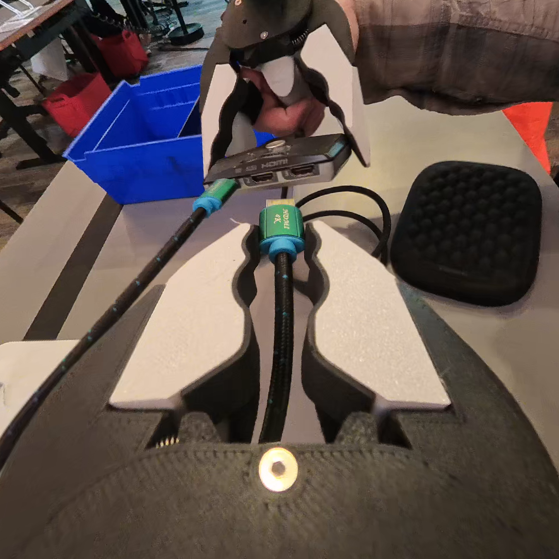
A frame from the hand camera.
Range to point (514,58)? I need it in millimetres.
254
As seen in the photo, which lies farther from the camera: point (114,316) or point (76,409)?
point (114,316)
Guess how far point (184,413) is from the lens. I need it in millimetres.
65
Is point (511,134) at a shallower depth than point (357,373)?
no
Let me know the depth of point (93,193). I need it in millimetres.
519
